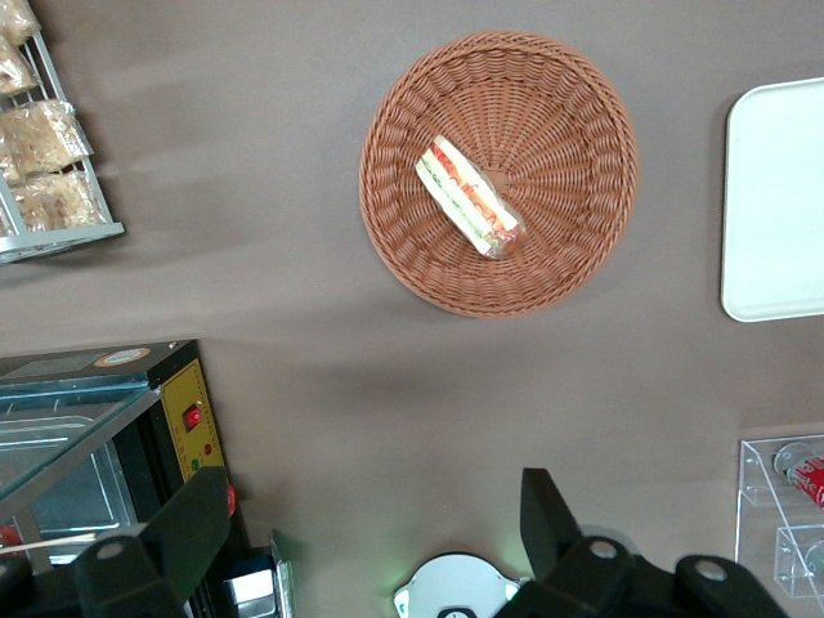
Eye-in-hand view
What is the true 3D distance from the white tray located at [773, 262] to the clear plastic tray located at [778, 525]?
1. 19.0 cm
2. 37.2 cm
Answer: 2
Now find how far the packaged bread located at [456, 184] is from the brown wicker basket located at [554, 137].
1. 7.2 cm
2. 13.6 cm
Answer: 2
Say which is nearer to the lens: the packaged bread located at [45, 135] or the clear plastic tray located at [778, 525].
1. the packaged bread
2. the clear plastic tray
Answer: 1
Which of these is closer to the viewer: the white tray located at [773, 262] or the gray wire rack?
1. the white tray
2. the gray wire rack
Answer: 2
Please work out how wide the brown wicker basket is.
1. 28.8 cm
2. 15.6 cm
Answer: 1
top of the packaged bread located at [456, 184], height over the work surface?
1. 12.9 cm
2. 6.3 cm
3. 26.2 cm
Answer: 1
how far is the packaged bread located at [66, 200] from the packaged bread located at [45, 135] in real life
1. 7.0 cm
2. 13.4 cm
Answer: 1
